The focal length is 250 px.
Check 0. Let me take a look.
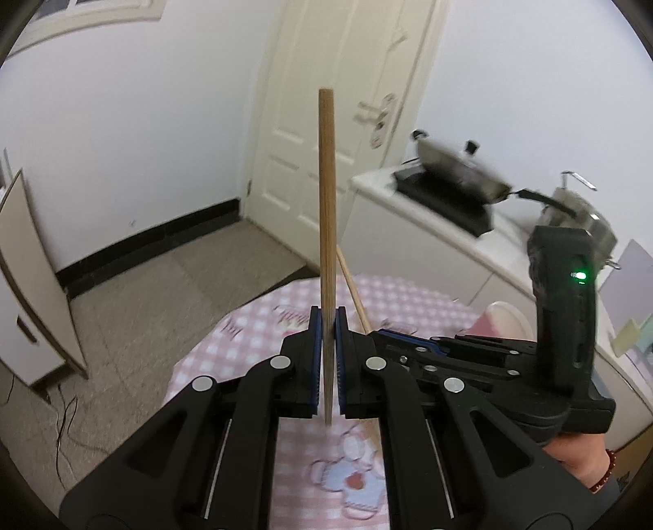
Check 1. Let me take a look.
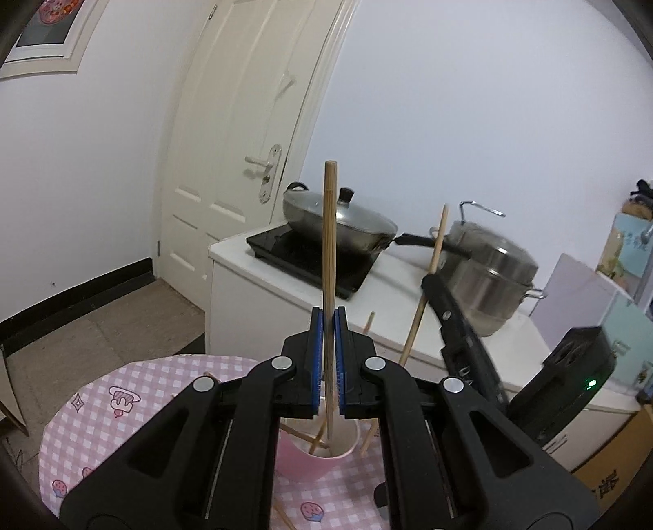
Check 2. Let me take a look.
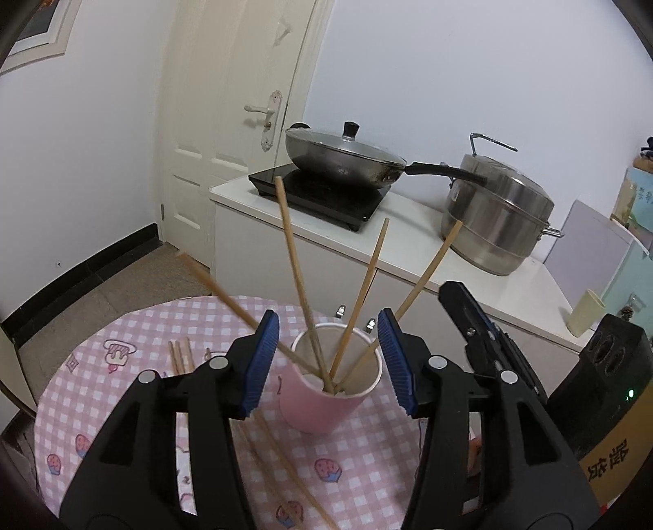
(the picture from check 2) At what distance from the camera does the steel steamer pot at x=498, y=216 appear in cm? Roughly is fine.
Roughly 45 centimetres.
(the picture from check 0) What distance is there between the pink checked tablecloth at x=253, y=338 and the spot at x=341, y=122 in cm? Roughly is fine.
~105 centimetres
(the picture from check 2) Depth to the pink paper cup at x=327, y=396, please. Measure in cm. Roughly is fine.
Looks like 16 centimetres.
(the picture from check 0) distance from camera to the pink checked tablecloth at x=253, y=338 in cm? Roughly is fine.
28 centimetres, roughly.
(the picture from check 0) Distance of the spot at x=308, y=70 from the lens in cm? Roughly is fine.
The spot at x=308, y=70 sits about 102 centimetres away.
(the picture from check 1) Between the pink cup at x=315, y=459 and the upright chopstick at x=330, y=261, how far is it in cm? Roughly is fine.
About 20 centimetres apart.
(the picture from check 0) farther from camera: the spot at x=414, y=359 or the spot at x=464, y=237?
The spot at x=464, y=237, it's more distant.
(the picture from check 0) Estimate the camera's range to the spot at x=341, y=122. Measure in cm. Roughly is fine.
105 centimetres.
